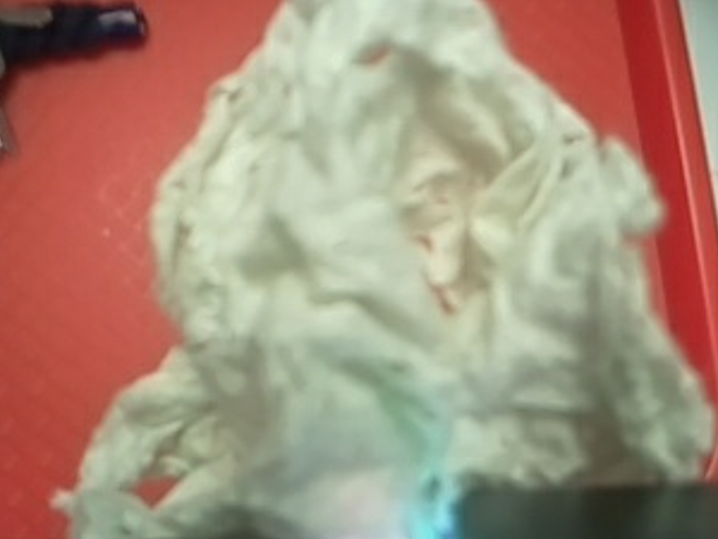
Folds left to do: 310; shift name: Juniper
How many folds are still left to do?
There are 310 folds left to do.

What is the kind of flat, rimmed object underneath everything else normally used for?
It is normally used for holding or carrying things.

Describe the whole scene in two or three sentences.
A rumpled, off-white piece of soft material lies spread out on a bright red tray. Part of a dark blue object shows in the upper left corner, and a dark shape blocks the lower right edge. The picture is rather blurry, with a bluish glow near the bottom.

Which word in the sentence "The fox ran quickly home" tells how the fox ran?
Quickly

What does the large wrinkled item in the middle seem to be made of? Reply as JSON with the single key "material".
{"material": "thin, soft fabric"}

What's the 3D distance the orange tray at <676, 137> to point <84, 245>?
~22.6 centimetres

